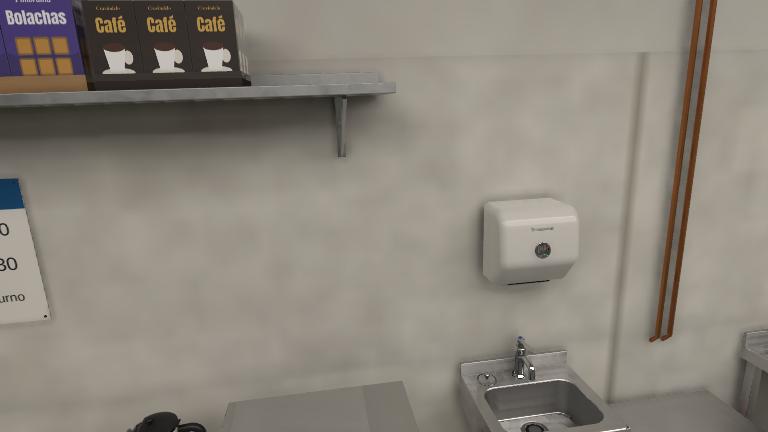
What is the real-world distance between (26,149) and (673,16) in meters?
1.94

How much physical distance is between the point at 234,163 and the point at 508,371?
1162mm

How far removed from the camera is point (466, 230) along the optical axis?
147.6 centimetres

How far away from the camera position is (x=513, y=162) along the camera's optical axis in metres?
1.45

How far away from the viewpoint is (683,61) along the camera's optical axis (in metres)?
1.46

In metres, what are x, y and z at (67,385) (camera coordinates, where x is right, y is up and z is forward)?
(-0.974, -0.522, 1.389)

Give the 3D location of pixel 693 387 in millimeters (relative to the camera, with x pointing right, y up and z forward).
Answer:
(1226, -680, 1789)

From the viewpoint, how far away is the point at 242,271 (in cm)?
139.1

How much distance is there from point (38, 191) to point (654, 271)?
6.516ft

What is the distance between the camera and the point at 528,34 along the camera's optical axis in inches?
53.50

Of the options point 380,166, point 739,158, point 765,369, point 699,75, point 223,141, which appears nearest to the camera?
point 223,141

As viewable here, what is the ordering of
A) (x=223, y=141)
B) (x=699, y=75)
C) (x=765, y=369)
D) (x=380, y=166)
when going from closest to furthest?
(x=223, y=141) < (x=380, y=166) < (x=699, y=75) < (x=765, y=369)

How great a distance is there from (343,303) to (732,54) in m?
1.51

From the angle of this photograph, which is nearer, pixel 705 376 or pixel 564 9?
pixel 564 9

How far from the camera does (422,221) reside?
1.44 metres

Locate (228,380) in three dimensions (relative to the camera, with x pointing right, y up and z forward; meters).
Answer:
(-0.506, -0.535, 1.469)

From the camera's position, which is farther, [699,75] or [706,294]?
[706,294]

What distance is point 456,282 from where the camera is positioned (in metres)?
1.51

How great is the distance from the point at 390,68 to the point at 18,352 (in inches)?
54.58

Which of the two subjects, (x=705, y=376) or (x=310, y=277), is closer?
(x=310, y=277)

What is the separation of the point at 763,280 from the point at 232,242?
1941mm

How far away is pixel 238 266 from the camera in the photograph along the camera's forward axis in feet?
4.54

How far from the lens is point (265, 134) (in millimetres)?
1305
